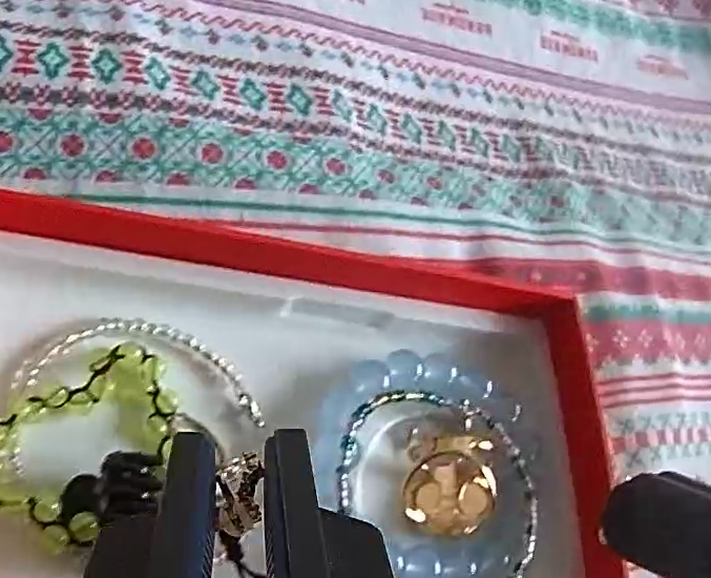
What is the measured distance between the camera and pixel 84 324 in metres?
0.188

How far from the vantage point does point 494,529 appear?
21.0cm

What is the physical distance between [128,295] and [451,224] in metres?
0.155

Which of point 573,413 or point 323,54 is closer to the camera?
point 573,413

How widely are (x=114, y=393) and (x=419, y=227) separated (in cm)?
15.3

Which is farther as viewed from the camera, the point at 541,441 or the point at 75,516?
the point at 541,441

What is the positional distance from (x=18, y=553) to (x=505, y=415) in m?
0.143

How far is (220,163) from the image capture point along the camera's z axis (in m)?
0.266

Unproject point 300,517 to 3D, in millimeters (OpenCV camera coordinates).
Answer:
(-7, 31, 101)

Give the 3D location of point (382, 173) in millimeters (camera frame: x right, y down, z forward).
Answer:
(11, -46, 309)

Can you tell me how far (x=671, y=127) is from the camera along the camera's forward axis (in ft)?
1.442

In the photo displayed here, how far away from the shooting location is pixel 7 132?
0.758 feet

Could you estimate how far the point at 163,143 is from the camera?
0.257 metres

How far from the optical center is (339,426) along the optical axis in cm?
20.5

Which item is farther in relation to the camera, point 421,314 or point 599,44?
point 599,44

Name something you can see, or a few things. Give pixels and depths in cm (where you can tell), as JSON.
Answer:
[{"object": "bed", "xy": [145, 9], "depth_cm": 28.5}, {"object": "clear bead strand", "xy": [201, 350]}, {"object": "small charm", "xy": [242, 488]}]

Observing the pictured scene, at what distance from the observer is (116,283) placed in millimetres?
194

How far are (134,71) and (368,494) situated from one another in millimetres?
170
